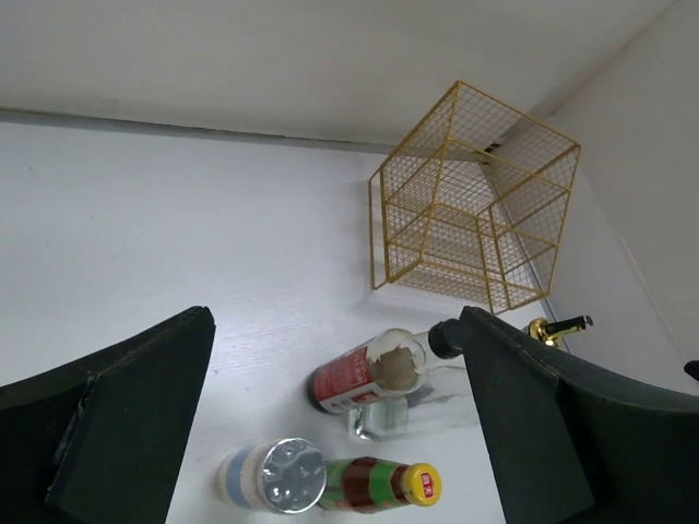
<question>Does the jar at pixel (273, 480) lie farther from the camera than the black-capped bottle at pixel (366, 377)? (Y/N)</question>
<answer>N</answer>
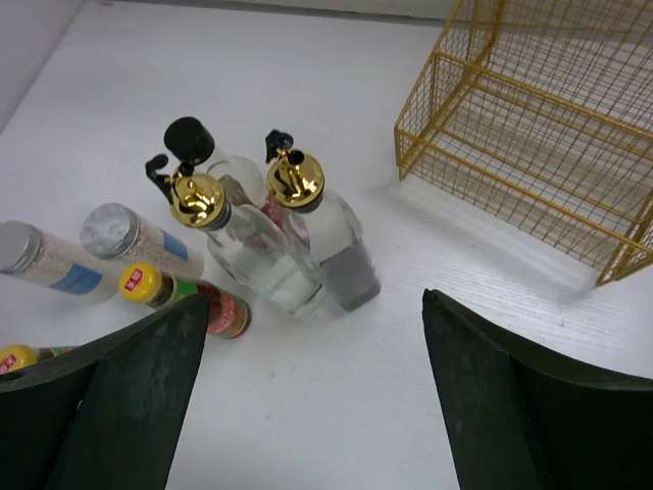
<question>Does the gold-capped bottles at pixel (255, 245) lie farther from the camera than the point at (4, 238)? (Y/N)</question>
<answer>N</answer>
